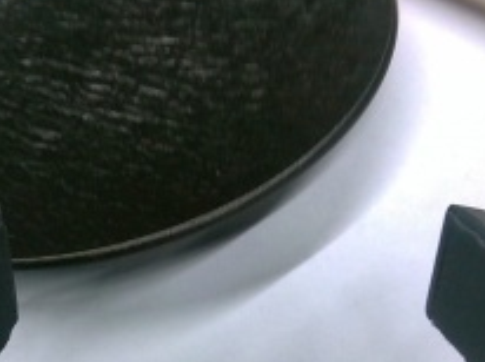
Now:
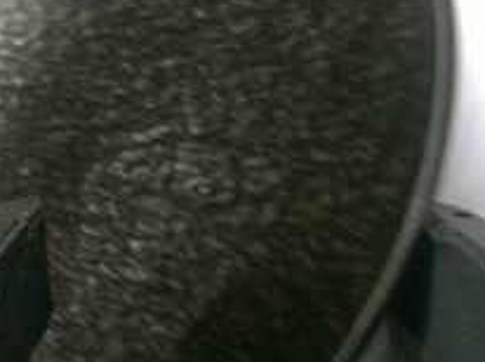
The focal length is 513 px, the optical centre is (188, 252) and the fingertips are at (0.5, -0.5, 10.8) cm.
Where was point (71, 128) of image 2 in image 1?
[79, 21]
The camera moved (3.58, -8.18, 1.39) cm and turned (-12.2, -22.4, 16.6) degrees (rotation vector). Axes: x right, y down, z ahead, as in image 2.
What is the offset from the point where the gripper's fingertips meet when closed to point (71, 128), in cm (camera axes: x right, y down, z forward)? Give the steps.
Match in image 1: (79, 21)
Lens distortion: small
Corrected for the turn = (79, 21) rotated by (12.2, 22.4, -16.6) degrees = (195, -99)
Disparity in y = -99 - 128 = -227 px
Pixels from centre = -99 - 252 = -351 px
Depth = (focal length × move down - pixels from centre × move ahead) / disparity = (513 × (-8.18) - (-351) × 1.39) / (-227) = (-4196.34 - (-487.89)) / (-227) = -3708.45 / (-227) = 16.3 cm
Right of the camera = (x - centre x) × depth / focal length = (71 - 188) × 16.3 / 513 = -3.7 cm
Down from the camera = (y - centre y) × depth / focal length = (128 - 252) × 16.3 / 513 = -3.9 cm
From the fingertips = (right, down, depth) - fingertips = (-3.7, -3.9, 16.3) - (0.5, -0.5, 10.8) = (-4.2, -3.4, 5.5) cm
Is that point where the fingertips would close? no
